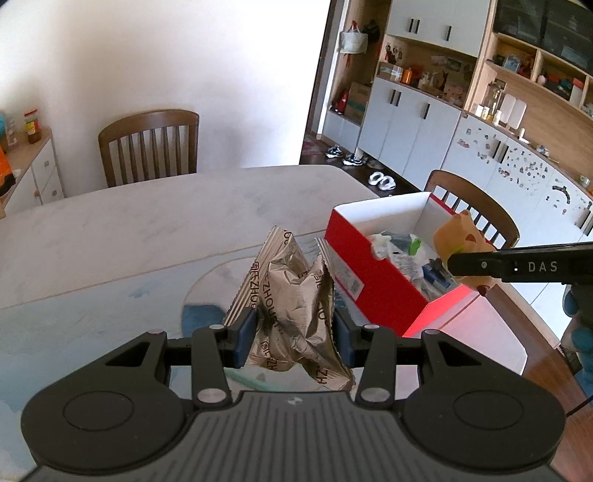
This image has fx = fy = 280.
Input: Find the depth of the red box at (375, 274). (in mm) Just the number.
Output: 376
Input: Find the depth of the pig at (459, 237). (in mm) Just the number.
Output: 204
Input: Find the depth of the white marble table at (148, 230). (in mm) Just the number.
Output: 478
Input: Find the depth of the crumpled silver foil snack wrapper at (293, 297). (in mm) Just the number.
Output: 139
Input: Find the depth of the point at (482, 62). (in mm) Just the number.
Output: 1395
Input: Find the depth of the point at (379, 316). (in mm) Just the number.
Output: 383
